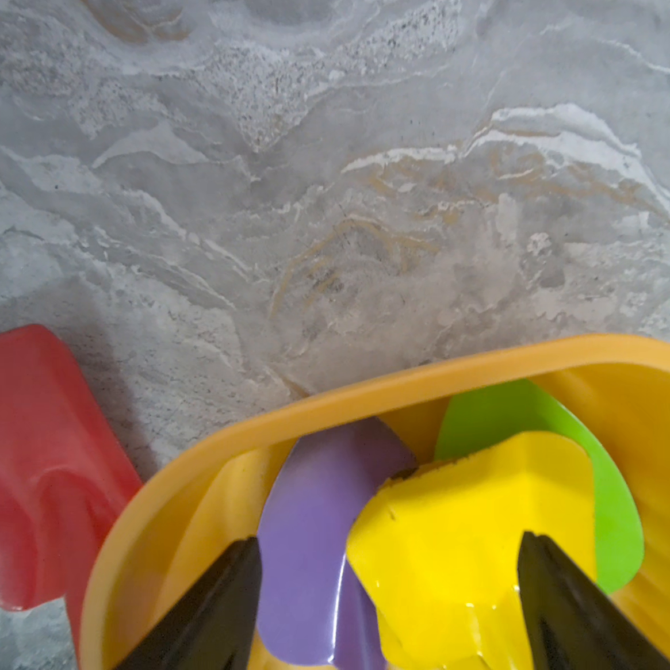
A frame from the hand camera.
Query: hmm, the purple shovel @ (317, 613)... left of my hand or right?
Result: left
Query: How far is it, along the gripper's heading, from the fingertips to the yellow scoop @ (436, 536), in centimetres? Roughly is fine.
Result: 1 centimetre
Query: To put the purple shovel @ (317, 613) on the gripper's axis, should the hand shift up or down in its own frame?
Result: down
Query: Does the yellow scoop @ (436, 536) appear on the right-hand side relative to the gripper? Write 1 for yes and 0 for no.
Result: 1
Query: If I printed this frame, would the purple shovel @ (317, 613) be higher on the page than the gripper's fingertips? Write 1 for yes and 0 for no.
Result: 0
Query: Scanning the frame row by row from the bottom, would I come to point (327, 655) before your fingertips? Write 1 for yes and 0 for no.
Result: 1
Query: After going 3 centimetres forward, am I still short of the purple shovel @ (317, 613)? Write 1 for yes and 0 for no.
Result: 0
